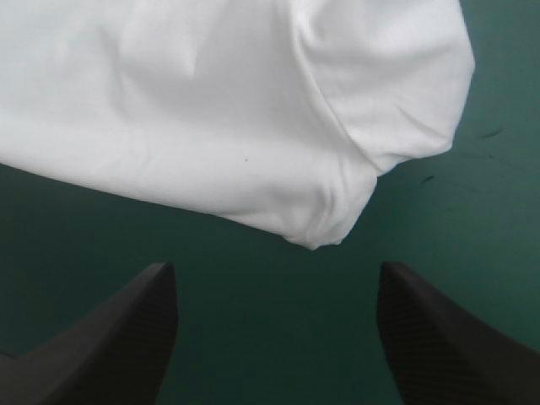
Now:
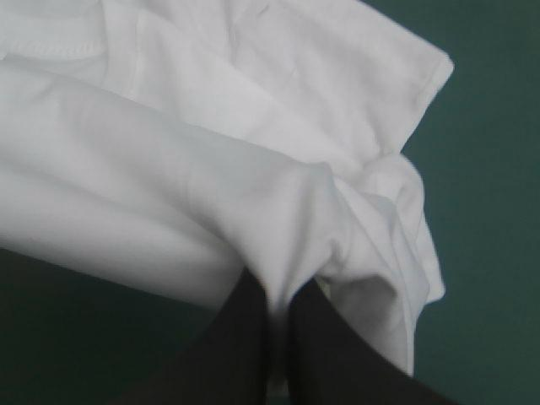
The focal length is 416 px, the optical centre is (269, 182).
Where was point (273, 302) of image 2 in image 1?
moved
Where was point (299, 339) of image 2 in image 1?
on the gripper
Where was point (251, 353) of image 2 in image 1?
on the gripper
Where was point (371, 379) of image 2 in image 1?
on the gripper
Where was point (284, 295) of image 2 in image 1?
moved
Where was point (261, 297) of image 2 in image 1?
on the gripper
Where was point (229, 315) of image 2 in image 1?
on the gripper
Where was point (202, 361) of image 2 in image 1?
on the gripper
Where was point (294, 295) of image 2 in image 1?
on the gripper
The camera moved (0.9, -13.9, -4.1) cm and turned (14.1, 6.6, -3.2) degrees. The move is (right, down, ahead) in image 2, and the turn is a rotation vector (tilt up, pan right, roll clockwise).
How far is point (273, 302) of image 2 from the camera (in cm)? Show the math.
Same point in image 1: it moved, so can't triangulate
Estimated depth ≈ 10.1 cm
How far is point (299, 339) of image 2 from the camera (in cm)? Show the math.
Same point in image 1: it moves with the camera, so can't triangulate
Estimated depth ≈ 8.0 cm
